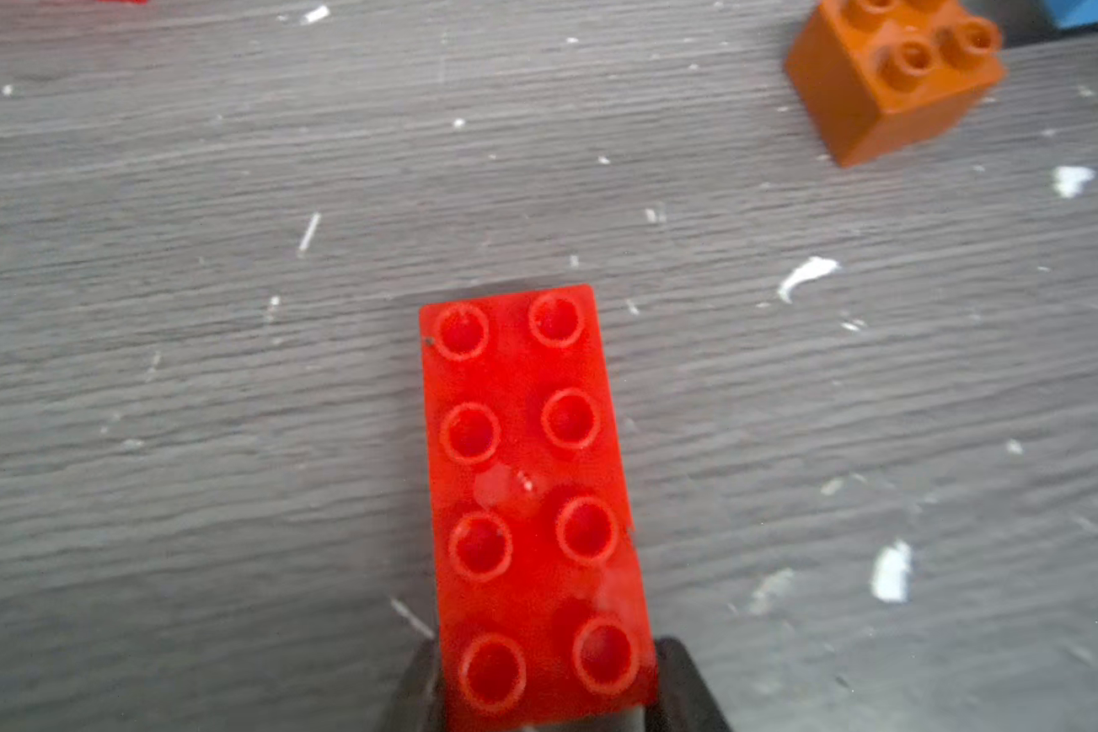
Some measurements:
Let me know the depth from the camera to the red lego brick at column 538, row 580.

Estimated at 3.3 inches.

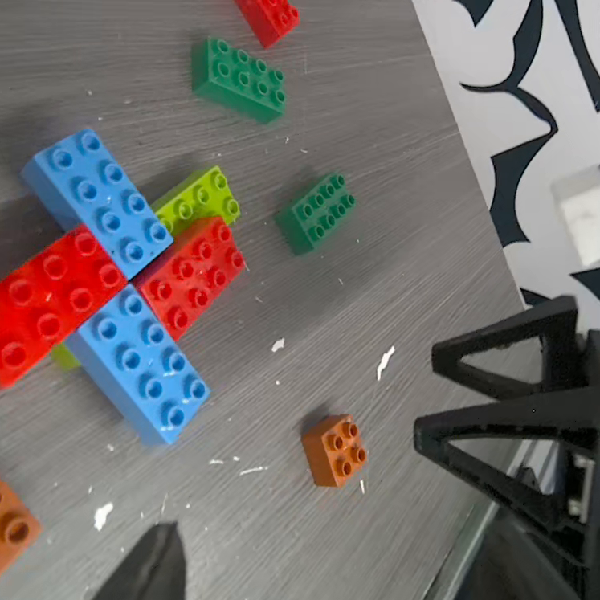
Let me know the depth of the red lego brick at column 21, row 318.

Estimated at 8.3 inches.

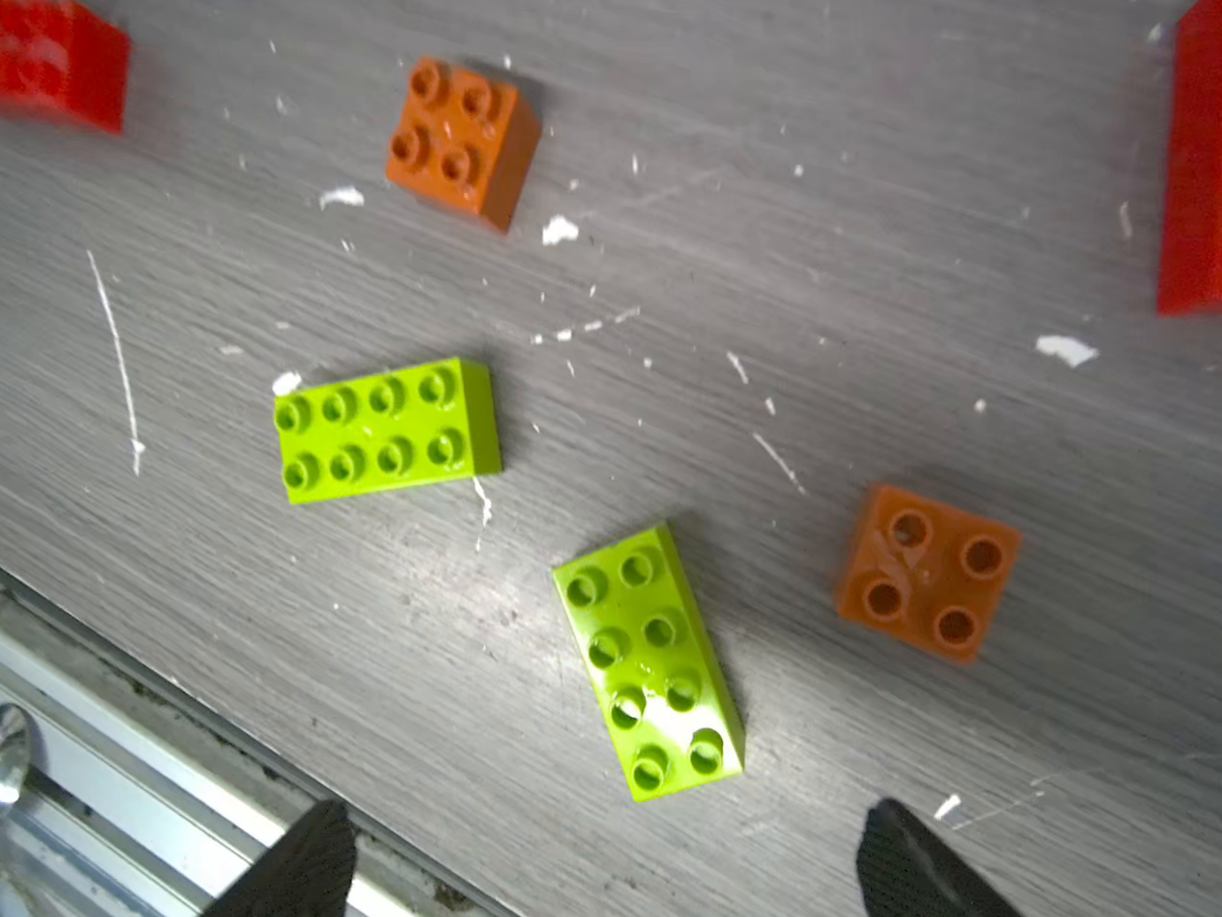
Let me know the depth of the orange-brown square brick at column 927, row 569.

Estimated at 5.4 inches.

